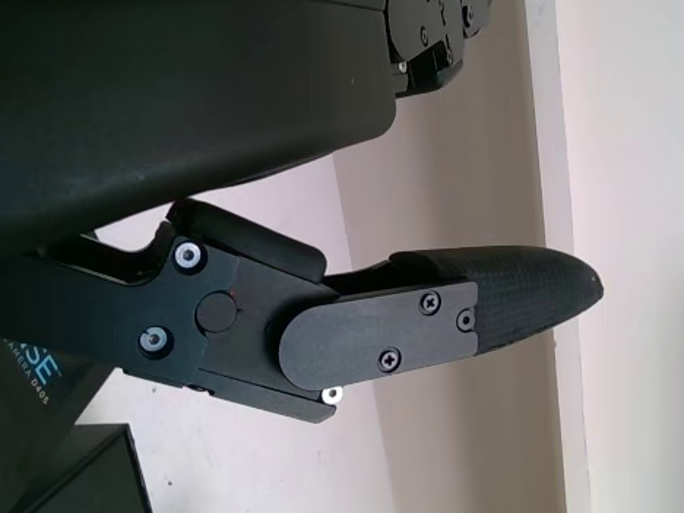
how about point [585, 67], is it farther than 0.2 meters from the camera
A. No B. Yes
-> B
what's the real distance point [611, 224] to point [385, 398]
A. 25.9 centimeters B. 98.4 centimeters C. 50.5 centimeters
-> A
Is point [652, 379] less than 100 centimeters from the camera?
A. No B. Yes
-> B
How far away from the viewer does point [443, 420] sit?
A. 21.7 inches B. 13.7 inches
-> A
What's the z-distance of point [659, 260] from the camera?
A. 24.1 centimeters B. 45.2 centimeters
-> B
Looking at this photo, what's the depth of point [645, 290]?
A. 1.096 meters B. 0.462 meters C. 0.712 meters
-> B
